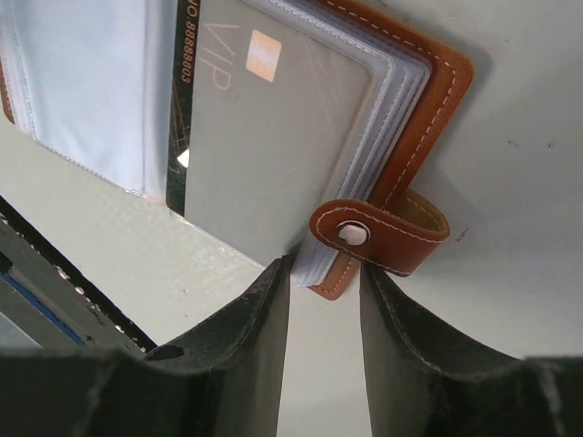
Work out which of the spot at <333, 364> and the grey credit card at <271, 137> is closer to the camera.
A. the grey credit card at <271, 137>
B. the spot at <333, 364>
A.
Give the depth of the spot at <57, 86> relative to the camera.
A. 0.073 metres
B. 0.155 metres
B.
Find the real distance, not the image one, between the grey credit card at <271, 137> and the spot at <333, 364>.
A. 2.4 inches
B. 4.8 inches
B.
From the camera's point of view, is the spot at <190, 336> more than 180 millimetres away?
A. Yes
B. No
B.
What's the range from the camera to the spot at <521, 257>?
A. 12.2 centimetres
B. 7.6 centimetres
A.
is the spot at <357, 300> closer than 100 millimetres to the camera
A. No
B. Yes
A.
